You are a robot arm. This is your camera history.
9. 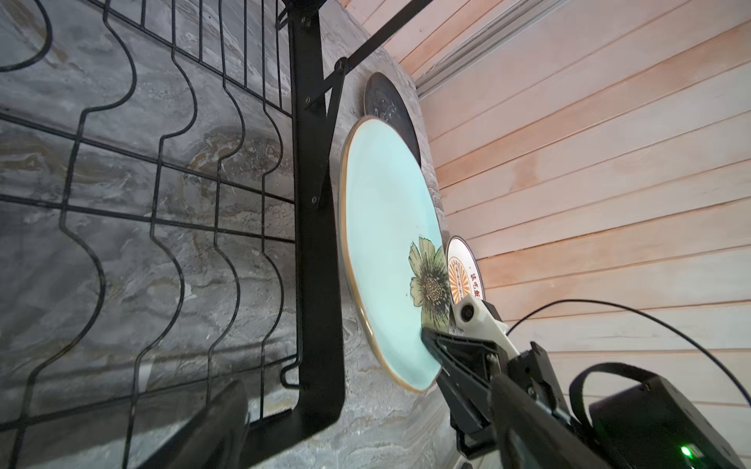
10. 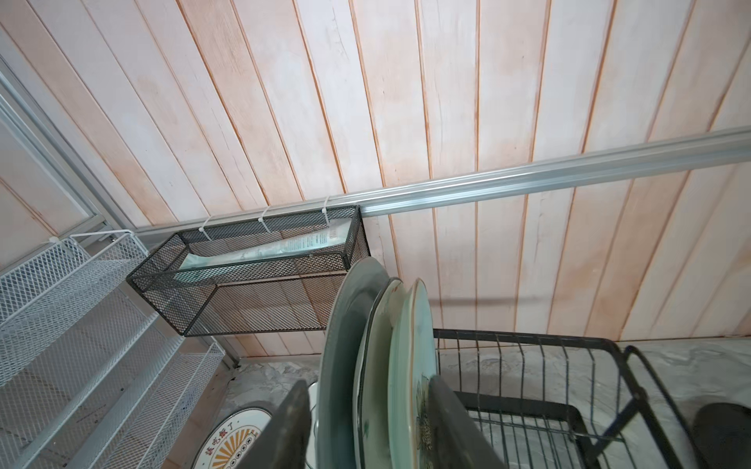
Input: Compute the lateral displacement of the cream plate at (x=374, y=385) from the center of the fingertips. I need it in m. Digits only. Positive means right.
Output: +0.006
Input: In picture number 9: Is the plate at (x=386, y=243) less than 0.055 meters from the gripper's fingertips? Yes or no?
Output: No.
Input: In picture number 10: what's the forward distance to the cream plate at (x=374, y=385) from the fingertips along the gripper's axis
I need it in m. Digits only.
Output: 0.061
